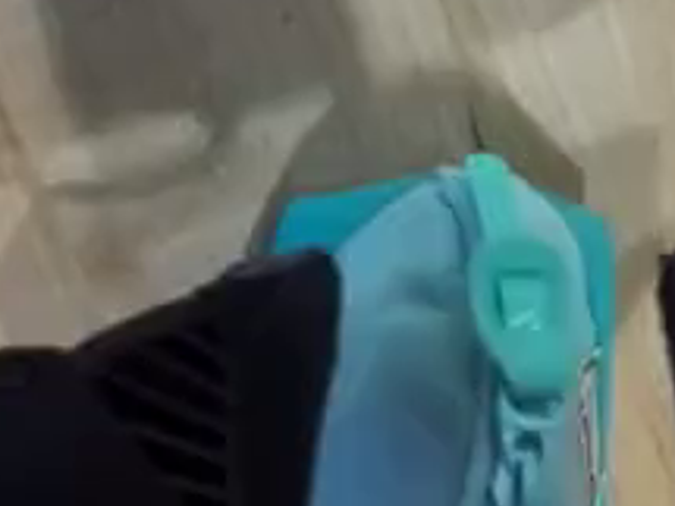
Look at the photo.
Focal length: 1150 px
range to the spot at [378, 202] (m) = 0.24
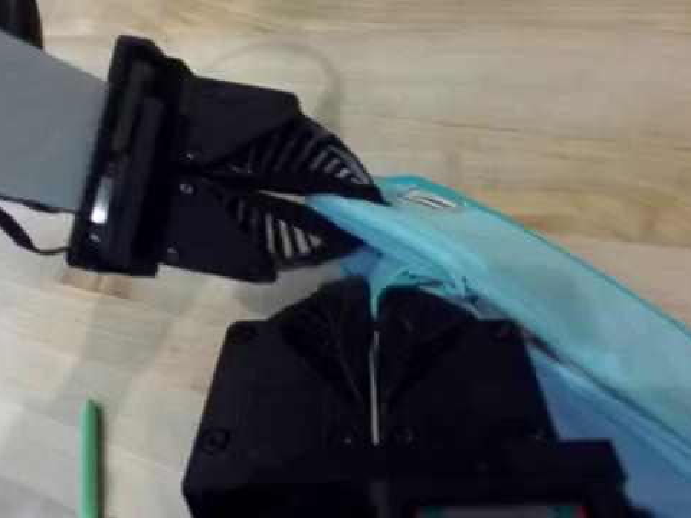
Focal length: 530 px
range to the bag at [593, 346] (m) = 0.18
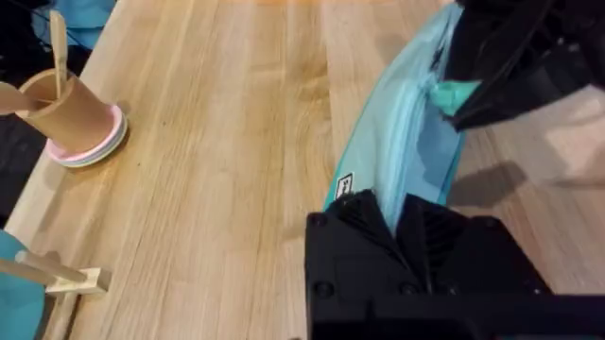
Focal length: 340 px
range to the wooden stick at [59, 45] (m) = 0.29
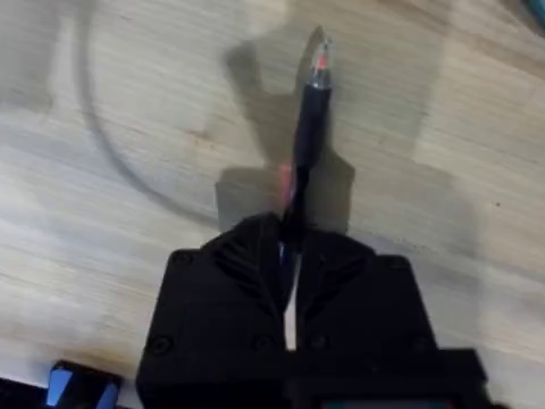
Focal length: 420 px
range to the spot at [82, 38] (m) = 0.16
